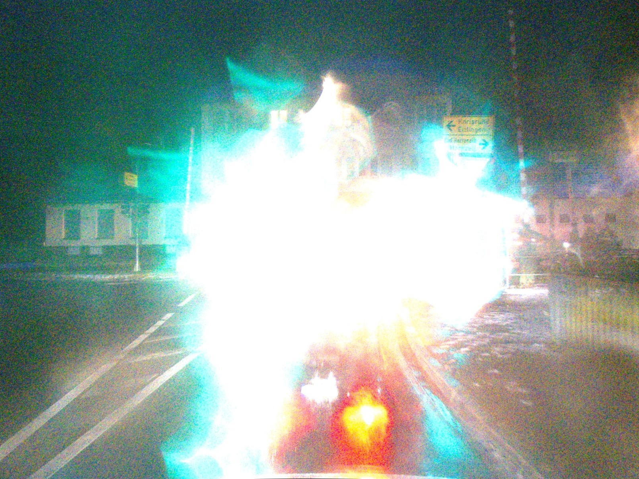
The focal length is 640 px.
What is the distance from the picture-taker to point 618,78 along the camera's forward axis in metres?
8.73

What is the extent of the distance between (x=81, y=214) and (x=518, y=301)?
34820 mm

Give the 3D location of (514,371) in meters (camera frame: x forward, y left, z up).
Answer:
(6.73, -2.02, -1.30)

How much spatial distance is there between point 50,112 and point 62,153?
11.9 feet

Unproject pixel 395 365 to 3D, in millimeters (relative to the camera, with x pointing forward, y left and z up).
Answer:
(7719, -902, -1435)

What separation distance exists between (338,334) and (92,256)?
3473cm

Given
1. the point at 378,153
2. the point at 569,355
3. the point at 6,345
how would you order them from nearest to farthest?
the point at 569,355
the point at 6,345
the point at 378,153

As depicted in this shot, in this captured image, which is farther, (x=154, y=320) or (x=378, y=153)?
(x=378, y=153)

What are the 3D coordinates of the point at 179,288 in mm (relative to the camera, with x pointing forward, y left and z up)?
(16442, 3578, -1192)

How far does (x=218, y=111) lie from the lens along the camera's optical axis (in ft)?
139

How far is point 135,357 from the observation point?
26.9 feet

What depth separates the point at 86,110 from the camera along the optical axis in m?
58.6

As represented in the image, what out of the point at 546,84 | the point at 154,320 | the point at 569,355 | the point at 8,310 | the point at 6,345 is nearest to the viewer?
the point at 569,355

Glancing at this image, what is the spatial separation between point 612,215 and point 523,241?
36.3 ft

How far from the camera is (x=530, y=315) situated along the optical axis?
11.5 meters

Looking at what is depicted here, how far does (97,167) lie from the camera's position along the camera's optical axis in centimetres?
5839

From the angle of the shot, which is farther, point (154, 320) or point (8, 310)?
point (8, 310)

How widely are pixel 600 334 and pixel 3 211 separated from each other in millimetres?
54151

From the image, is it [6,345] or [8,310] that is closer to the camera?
[6,345]

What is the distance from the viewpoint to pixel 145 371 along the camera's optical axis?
23.7ft

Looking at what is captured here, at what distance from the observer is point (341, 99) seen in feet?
136

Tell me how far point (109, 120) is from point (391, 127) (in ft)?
103

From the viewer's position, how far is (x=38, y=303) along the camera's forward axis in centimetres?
1507
